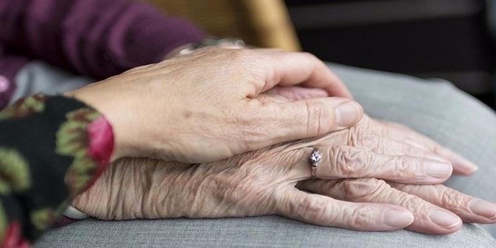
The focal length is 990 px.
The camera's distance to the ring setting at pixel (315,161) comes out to 48.8 cm.
